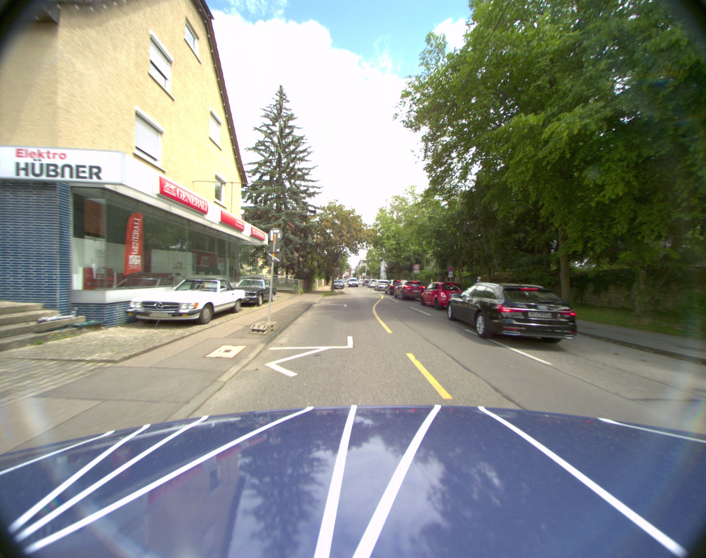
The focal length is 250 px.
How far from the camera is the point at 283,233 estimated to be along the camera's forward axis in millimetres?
24271

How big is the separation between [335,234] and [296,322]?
1388cm

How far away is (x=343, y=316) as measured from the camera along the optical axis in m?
11.0

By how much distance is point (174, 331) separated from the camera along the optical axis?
6864 millimetres

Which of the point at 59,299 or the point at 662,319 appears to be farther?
the point at 662,319

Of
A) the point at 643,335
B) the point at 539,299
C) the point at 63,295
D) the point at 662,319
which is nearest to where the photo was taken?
the point at 539,299

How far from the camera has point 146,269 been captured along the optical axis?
28.8 feet

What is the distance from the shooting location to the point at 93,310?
603 cm

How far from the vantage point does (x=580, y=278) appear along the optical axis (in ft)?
47.9

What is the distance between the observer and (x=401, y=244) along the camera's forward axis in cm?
4491

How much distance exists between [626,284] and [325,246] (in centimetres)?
2028

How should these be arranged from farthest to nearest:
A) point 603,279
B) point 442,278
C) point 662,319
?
point 442,278 > point 603,279 > point 662,319

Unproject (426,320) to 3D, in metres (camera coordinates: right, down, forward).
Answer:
(2.87, 1.54, 9.91)

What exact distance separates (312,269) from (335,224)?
22.4 ft

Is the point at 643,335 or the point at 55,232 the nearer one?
the point at 55,232

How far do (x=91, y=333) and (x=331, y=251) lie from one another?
1906cm

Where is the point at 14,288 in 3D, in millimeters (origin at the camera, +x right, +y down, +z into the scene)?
(-7697, 152, 5613)

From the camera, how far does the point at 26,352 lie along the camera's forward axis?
4.57 metres

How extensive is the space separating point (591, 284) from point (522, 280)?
3.23 meters

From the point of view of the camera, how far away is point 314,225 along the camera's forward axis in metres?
22.3

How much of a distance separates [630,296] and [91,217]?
23.5 meters

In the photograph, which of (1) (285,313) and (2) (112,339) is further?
(1) (285,313)

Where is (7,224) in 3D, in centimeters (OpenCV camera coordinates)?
(-777, -128, 555)
